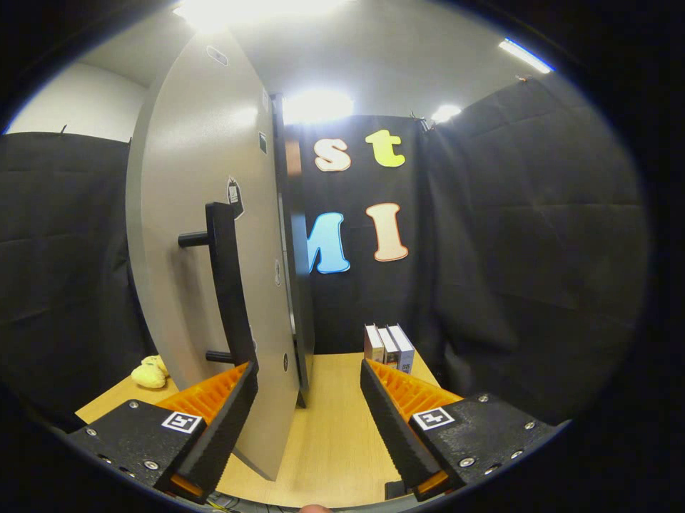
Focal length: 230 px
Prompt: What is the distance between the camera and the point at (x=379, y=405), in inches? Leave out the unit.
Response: 3.9

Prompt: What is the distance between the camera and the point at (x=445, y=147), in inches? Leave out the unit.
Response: 36.7

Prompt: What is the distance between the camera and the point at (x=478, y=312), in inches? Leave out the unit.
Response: 32.8

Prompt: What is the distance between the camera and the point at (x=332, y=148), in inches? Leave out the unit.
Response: 42.3

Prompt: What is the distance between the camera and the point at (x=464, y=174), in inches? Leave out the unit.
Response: 34.4

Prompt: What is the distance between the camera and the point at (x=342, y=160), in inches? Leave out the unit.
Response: 42.3

